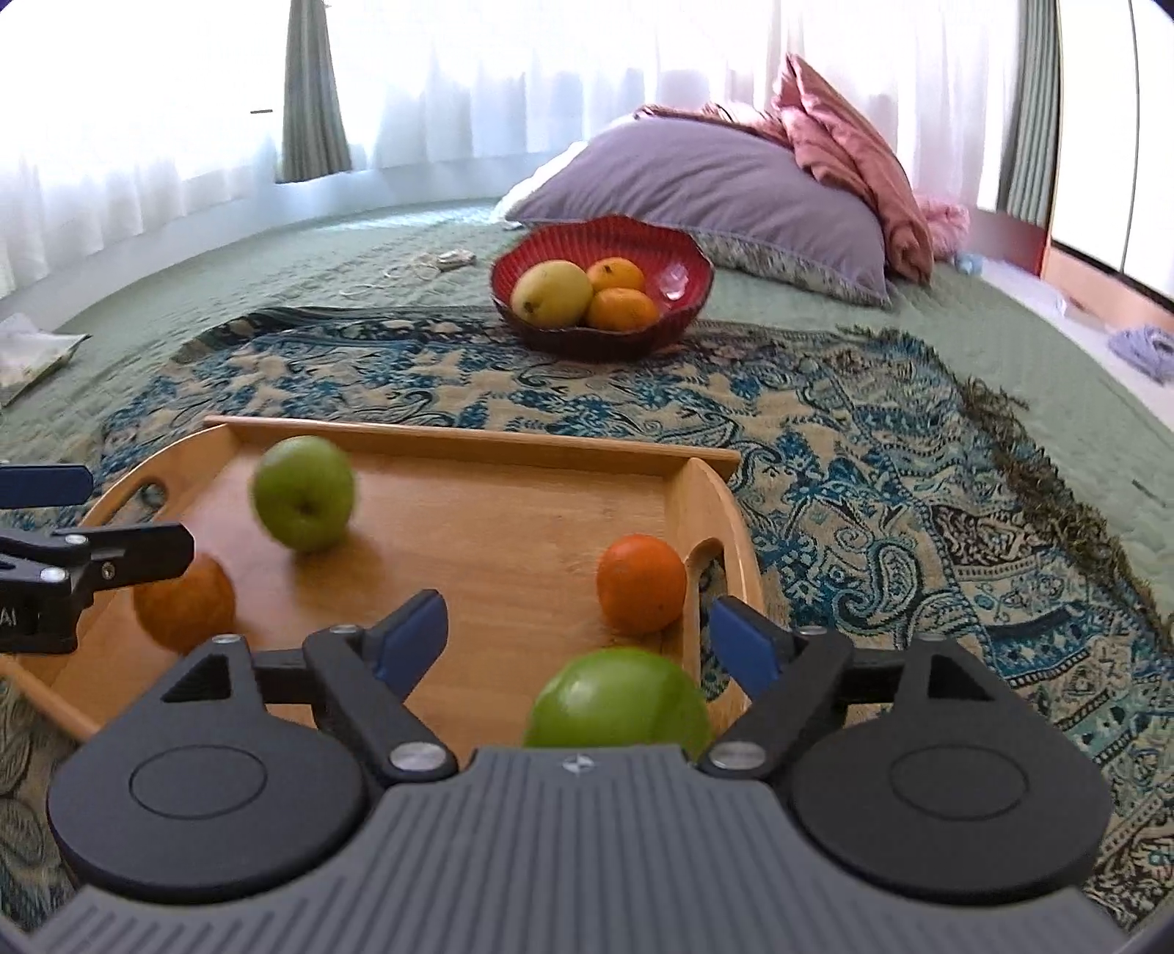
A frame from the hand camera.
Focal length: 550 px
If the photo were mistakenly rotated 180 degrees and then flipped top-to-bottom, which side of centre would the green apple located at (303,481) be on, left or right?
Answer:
Right
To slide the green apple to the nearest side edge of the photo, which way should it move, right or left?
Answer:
Left
